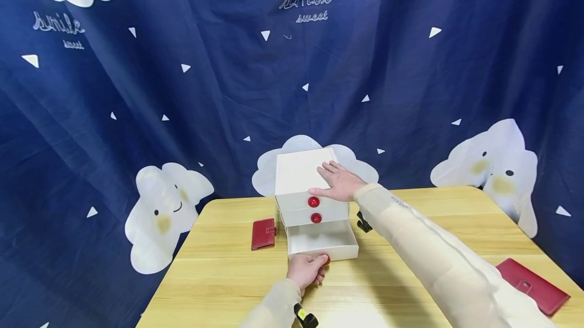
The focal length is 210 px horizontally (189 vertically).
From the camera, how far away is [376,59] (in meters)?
0.544

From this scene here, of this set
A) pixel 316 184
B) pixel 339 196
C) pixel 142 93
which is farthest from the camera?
pixel 142 93

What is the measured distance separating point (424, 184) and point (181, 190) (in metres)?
0.852

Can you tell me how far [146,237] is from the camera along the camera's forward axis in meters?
0.582

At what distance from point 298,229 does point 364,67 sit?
1.804 ft

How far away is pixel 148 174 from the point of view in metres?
0.622

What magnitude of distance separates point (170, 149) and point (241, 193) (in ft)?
1.027

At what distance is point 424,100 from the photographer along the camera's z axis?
58.4cm

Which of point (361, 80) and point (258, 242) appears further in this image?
point (258, 242)

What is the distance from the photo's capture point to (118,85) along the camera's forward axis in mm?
582

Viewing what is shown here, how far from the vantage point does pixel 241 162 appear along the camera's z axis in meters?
0.768

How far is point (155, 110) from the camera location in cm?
65.5

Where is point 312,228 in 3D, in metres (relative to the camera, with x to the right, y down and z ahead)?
(0.059, 0.229, 0.679)

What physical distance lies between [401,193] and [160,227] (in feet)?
2.651

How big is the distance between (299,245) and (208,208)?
16.29 inches

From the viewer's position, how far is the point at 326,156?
2.083 feet

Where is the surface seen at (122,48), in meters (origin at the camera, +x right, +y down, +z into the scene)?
(-0.435, -0.325, 0.541)

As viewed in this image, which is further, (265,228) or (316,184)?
(265,228)

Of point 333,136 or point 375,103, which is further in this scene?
point 333,136

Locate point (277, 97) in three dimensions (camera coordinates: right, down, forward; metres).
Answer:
(-0.050, -0.214, 0.624)

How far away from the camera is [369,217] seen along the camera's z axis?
414mm

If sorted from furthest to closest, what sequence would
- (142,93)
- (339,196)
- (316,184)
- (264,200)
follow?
(264,200) > (142,93) > (316,184) > (339,196)

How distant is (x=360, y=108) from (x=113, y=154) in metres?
0.655
